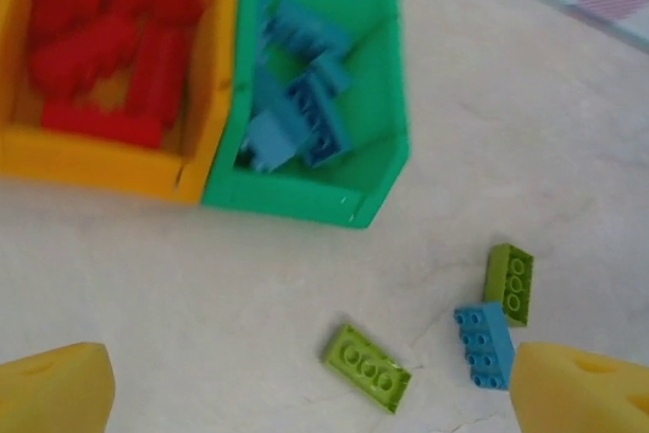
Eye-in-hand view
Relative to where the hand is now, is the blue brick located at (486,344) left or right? right
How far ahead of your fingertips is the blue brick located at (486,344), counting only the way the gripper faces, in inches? approximately 8.1 inches
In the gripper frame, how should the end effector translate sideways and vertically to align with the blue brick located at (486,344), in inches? 5.4 inches right, 7.7 inches down
